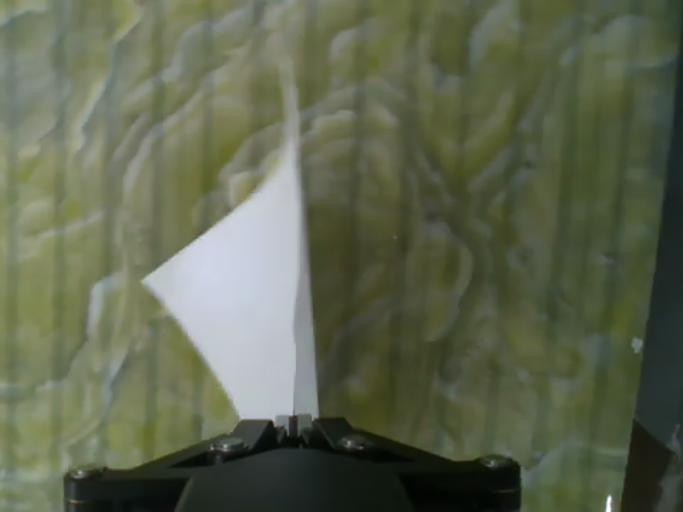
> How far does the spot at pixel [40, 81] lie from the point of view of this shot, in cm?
50.6 cm
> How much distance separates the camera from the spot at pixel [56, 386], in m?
0.535 m
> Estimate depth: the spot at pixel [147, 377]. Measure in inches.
21.0 in
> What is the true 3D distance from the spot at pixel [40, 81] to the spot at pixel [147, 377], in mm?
256 mm
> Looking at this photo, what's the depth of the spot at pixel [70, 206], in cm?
51.7 cm
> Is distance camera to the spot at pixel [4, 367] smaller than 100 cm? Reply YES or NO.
YES
